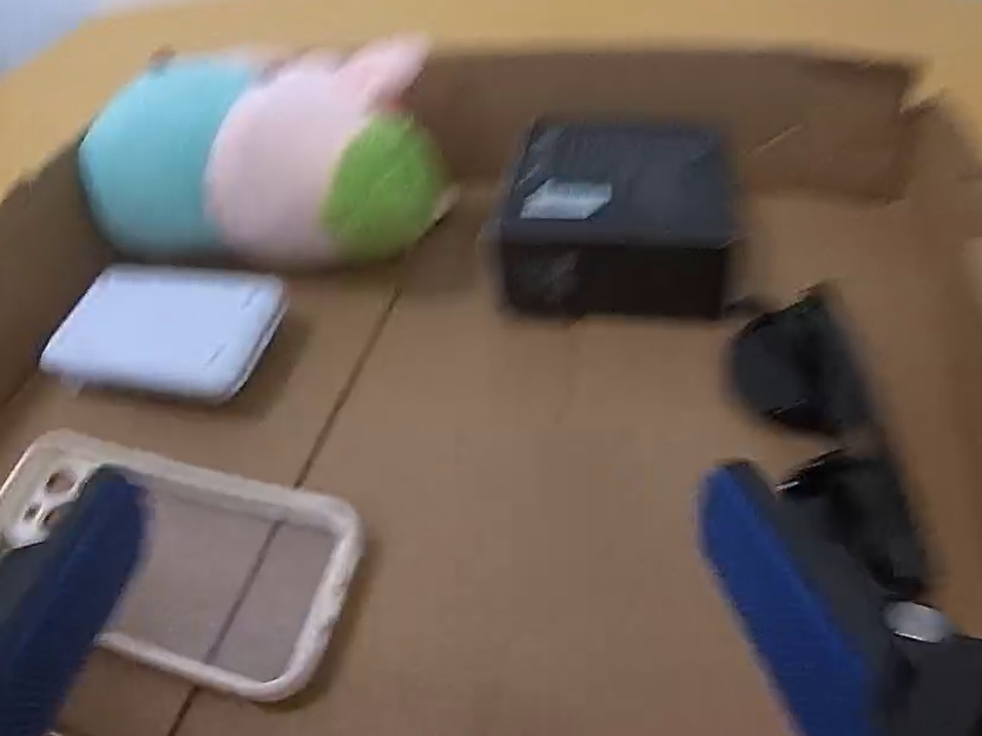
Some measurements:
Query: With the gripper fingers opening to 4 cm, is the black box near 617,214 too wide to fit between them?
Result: Yes
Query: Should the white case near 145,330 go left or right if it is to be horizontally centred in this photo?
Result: Right
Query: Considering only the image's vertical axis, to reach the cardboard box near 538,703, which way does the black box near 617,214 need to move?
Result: Down
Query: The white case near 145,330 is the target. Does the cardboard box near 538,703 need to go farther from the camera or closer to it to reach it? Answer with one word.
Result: Farther
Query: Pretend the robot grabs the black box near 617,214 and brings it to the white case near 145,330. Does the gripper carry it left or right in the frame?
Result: Left
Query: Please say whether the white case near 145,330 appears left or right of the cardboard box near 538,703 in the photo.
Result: Left
